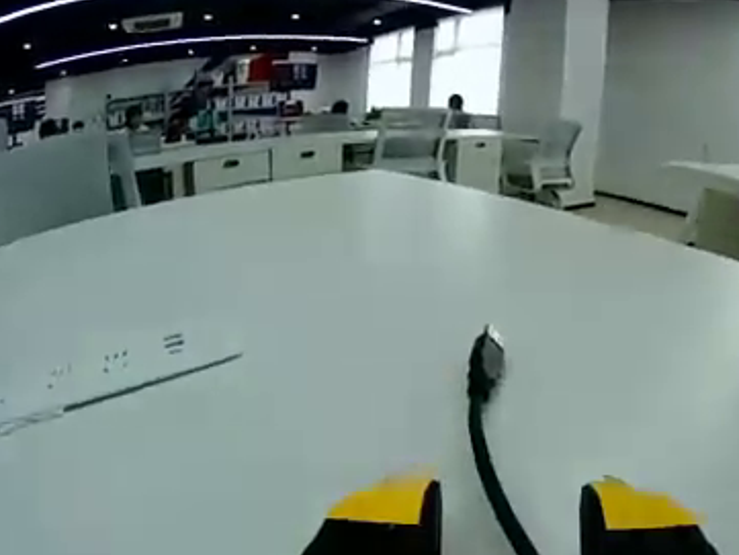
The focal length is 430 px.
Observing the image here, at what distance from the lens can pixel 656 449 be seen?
0.138 meters

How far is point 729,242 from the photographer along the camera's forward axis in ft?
5.222

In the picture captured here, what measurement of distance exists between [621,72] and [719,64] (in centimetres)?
125.3

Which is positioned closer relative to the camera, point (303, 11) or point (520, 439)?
point (520, 439)

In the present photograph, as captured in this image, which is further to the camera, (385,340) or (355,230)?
(355,230)

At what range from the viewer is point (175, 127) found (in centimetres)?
500.2

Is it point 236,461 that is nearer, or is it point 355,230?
point 236,461

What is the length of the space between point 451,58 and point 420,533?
631.4 centimetres

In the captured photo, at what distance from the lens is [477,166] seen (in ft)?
9.060

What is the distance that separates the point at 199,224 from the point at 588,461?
53.1cm

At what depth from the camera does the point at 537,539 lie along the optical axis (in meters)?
0.114

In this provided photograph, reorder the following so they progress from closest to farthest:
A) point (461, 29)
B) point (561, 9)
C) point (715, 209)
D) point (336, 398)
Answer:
point (336, 398)
point (715, 209)
point (561, 9)
point (461, 29)

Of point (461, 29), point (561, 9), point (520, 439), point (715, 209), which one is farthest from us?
point (461, 29)

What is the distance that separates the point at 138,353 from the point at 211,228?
294mm

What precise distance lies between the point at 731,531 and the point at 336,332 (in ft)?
0.742

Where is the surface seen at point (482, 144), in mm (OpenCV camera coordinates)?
(723, -895, 2715)

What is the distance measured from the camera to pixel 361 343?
0.246 meters

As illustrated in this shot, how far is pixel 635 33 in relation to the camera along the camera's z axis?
12.170ft

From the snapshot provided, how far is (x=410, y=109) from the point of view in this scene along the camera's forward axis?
89.62 inches

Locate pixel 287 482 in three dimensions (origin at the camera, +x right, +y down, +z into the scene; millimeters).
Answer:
(-36, 77, 152)

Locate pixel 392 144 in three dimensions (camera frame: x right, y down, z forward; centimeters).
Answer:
(10.2, -73.7, 233.5)

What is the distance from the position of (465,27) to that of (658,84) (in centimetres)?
279.6

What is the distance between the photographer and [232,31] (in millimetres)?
5508
